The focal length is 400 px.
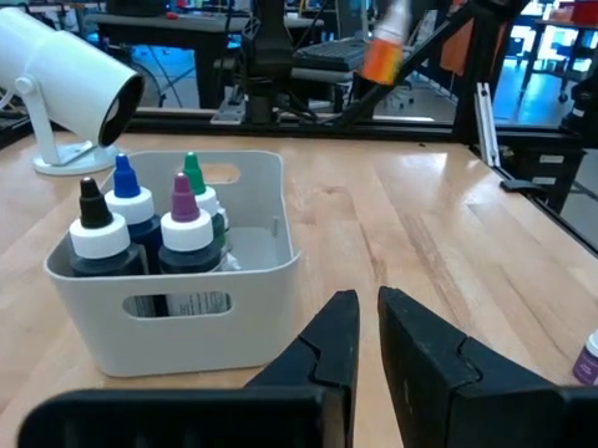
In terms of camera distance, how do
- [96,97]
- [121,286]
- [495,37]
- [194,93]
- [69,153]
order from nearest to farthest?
[121,286] → [96,97] → [69,153] → [495,37] → [194,93]

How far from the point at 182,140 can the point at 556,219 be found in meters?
0.575

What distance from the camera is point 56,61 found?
49.0 cm

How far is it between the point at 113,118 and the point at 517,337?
0.550 metres

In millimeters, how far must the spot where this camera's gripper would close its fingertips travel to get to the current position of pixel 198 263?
145

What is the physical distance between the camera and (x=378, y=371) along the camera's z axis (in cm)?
26.8

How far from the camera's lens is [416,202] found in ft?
1.655

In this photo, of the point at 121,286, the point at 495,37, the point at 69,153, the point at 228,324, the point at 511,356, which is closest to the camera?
the point at 121,286

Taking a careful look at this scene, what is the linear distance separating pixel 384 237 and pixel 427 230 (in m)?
0.056

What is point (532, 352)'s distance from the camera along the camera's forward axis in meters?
0.284

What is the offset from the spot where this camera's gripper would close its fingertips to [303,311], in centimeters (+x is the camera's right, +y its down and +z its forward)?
(-1.4, 5.0, 21.3)

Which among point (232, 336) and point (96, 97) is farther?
point (96, 97)

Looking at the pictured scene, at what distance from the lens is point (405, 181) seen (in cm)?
56.8

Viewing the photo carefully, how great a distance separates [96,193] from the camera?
219 mm

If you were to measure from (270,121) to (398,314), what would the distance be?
68.4 centimetres

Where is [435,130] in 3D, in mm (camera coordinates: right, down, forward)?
(258, -177, 746)

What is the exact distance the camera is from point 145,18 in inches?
44.45

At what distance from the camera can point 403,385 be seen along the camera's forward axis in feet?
0.264

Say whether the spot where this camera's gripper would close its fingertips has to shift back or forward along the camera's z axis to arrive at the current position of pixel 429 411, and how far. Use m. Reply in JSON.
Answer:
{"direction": "back", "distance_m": 0.042}

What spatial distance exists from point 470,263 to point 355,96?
1.740ft

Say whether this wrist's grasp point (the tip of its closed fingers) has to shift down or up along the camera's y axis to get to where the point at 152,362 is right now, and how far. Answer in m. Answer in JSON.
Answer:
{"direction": "down", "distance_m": 0.066}

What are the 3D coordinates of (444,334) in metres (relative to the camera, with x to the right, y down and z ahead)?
(0.027, 0.021, 0.073)

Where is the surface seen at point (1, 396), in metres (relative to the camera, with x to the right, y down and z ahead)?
(-0.177, 0.103, 0.250)

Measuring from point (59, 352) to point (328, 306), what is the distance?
0.261 meters

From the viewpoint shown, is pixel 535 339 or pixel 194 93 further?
pixel 194 93

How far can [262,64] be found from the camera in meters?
0.644

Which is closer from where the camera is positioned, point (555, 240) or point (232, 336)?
point (232, 336)
